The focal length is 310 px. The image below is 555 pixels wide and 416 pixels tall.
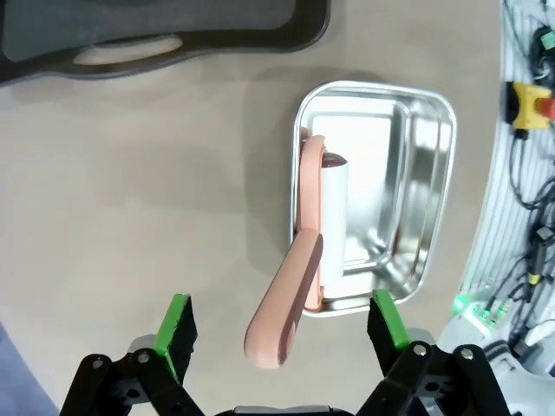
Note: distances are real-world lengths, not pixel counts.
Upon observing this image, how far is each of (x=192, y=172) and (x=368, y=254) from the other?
0.184 meters

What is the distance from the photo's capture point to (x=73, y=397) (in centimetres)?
6.9

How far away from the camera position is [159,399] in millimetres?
74

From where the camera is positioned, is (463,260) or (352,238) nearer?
(352,238)

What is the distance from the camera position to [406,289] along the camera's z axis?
268mm

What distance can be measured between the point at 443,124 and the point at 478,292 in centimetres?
54.4

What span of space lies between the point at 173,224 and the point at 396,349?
21.1 cm

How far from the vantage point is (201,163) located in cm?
24.4

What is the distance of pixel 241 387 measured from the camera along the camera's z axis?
0.358m

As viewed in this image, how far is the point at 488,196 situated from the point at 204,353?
1.769ft

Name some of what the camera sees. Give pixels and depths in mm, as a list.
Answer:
- white cleaning roller [333, 212]: 227 mm

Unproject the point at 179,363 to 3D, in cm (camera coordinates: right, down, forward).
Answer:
(-3.7, 5.7, 10.5)

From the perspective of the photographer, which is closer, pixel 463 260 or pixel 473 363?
pixel 473 363

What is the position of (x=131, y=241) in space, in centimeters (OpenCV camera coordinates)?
(-12.9, 2.5, 25.9)

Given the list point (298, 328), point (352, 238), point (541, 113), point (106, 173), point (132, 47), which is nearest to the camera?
point (132, 47)

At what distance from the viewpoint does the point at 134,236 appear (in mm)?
257

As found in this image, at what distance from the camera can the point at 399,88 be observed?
7.43 inches

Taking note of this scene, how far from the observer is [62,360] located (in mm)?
300
